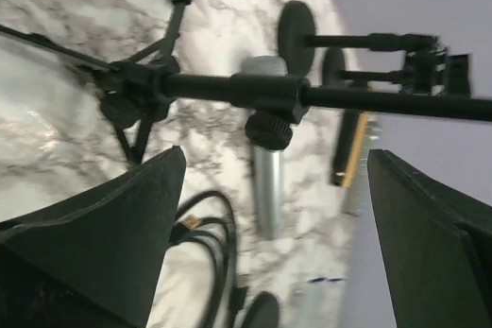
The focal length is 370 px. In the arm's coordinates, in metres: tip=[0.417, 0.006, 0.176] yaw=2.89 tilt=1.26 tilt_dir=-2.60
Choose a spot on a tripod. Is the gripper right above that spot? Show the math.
Tripod: pixel (137, 93)
Going straight down, the gripper lands at: (36, 131)
Gap right in the picture ~ 0.019 m
Gap up in the picture ~ 0.022 m
Picture right, in the arm's axes = (cos(yaw), sin(yaw)) = (cos(2.89), sin(2.89)) = (-0.969, 0.249)
Picture up, in the arm's axes = (-sin(yaw), cos(yaw)) = (-0.249, -0.969)
Move = gap right * picture right + gap up * picture up = 0.019 * (-0.969, 0.249) + 0.022 * (-0.249, -0.969) = (-0.024, -0.017) m
New position = tip + move = (0.417, 0.006) + (-0.024, -0.017) = (0.393, -0.011) m
Distance to move = sqrt((-0.024)**2 + (-0.017)**2) = 0.029 m
Lined up (within 0.02 m)? 0.029 >= 0.02, so no
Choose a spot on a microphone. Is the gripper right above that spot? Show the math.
Microphone: pixel (267, 162)
Going straight down, the gripper lands at: (36, 131)
Gap right in the picture ~ 0.240 m
Gap up in the picture ~ -0.076 m
Picture right, in the arm's axes = (cos(yaw), sin(yaw)) = (cos(2.89), sin(2.89)) = (-0.969, 0.249)
Picture up, in the arm's axes = (-sin(yaw), cos(yaw)) = (-0.249, -0.969)
Move = gap right * picture right + gap up * picture up = 0.240 * (-0.969, 0.249) + (-0.076) * (-0.249, -0.969) = (-0.214, 0.133) m
New position = tip + move = (0.417, 0.006) + (-0.214, 0.133) = (0.203, 0.139) m
Distance to move = sqrt((-0.214)**2 + 0.133**2) = 0.252 m
Lined up (within 0.02 m)? 0.252 >= 0.02, so no
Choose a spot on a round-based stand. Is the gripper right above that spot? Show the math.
Round-based stand: pixel (296, 26)
Going straight down, the gripper lands at: (36, 131)
Gap right in the picture ~ 0.331 m
Gap up in the picture ~ 0.087 m
Picture right, in the arm's axes = (cos(yaw), sin(yaw)) = (cos(2.89), sin(2.89)) = (-0.969, 0.249)
Picture up, in the arm's axes = (-sin(yaw), cos(yaw)) = (-0.249, -0.969)
Move = gap right * picture right + gap up * picture up = 0.331 * (-0.969, 0.249) + 0.087 * (-0.249, -0.969) = (-0.342, -0.002) m
New position = tip + move = (0.417, 0.006) + (-0.342, -0.002) = (0.075, 0.004) m
Distance to move = sqrt((-0.342)**2 + (-0.002)**2) = 0.342 m
Lined up (within 0.02 m)? 0.342 >= 0.02, so no
